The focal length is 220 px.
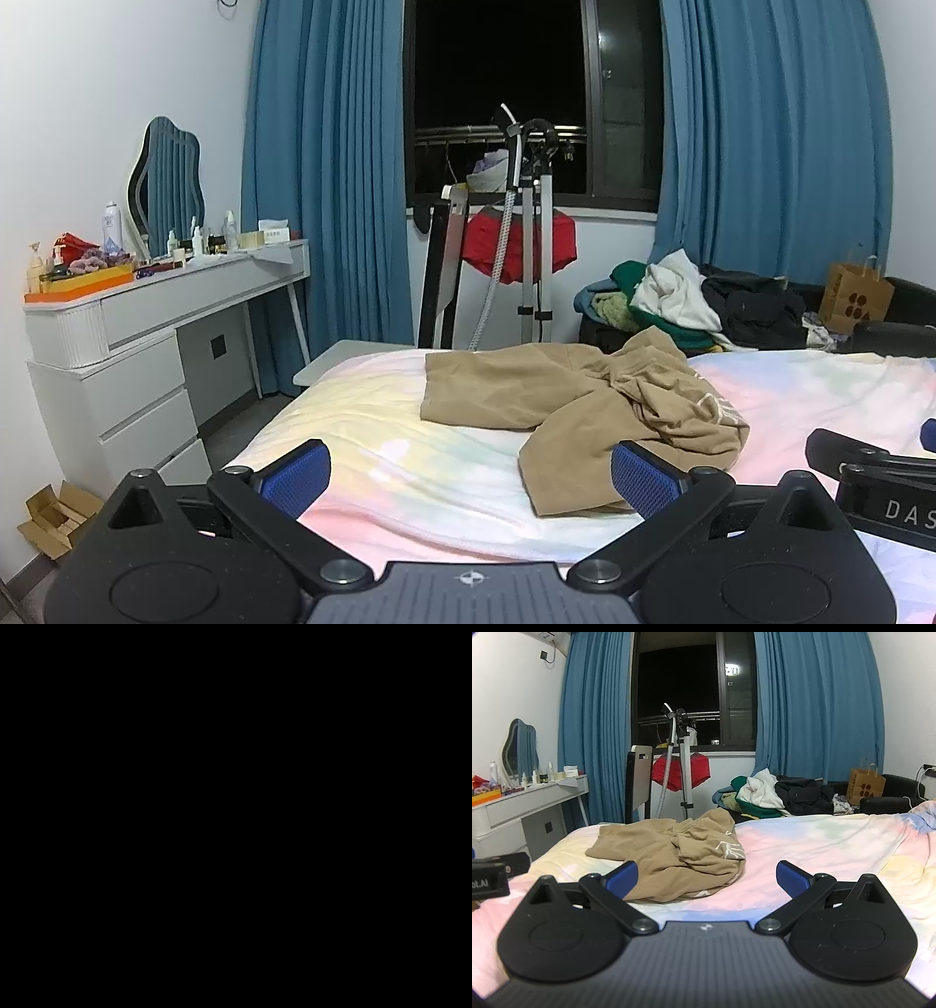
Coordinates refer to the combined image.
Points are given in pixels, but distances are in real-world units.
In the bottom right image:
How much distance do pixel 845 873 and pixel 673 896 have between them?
0.366 meters

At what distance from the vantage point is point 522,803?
0.997 meters

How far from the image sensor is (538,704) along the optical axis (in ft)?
4.449

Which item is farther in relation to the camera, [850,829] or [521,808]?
[521,808]

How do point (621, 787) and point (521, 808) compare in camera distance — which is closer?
point (521, 808)

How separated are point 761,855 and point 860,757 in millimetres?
1635

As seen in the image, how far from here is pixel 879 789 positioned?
4.239 feet

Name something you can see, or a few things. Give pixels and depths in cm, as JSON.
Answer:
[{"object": "paper bag", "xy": [865, 786], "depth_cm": 133.5}]

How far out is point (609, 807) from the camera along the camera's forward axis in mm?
1925

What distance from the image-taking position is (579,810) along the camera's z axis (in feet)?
6.157

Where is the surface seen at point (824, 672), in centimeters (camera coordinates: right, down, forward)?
(95.1, -115.9, 129.4)

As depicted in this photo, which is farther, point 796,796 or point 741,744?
point 741,744

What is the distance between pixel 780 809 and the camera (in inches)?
46.07

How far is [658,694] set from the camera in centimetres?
186.6

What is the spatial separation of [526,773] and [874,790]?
9.310ft

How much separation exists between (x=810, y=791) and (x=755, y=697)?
1046 mm

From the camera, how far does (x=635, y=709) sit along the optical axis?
1886mm

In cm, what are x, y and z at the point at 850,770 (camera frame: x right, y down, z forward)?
(120.3, -36.3, 151.1)
